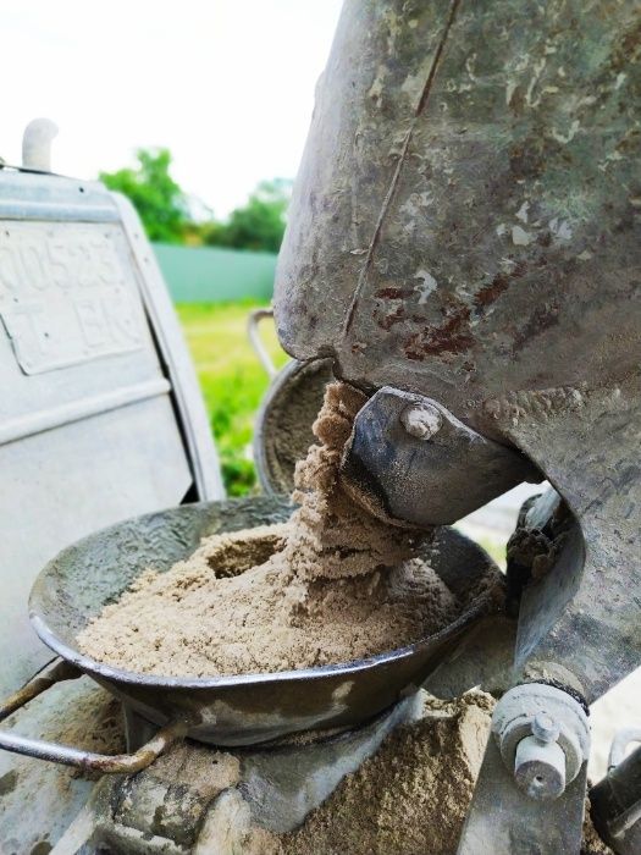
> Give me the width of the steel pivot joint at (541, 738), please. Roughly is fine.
Edge to edge, the steel pivot joint at (541, 738) spans 0.09 m.
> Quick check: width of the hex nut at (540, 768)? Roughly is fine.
For the hex nut at (540, 768), the width is 0.04 m.
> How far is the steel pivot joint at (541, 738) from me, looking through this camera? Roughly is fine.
From the lens, the steel pivot joint at (541, 738) is about 0.87 m away.
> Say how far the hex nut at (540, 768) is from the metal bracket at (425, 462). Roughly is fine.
The hex nut at (540, 768) and the metal bracket at (425, 462) are 0.25 m apart.
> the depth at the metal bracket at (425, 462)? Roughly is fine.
The distance between the lens and the metal bracket at (425, 462) is 0.93 m.
